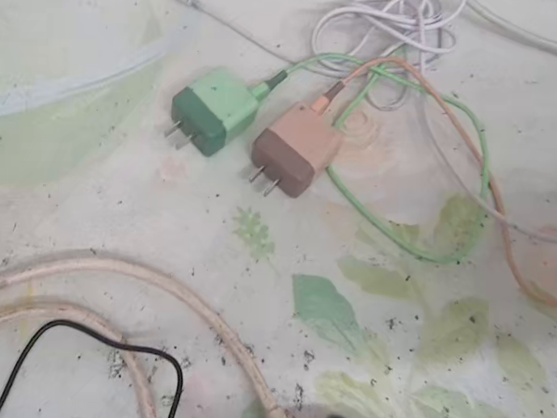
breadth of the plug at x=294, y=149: 2.0 inches
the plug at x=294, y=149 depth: 13.6 inches
